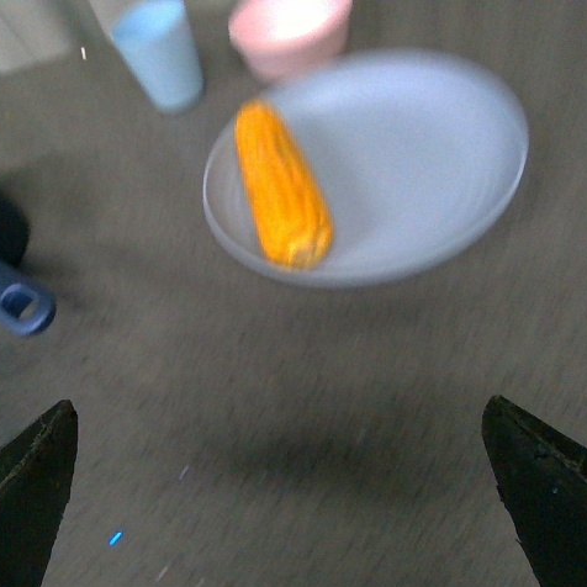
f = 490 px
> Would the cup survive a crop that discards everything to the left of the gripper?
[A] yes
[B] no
B
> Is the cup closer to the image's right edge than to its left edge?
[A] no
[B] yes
A
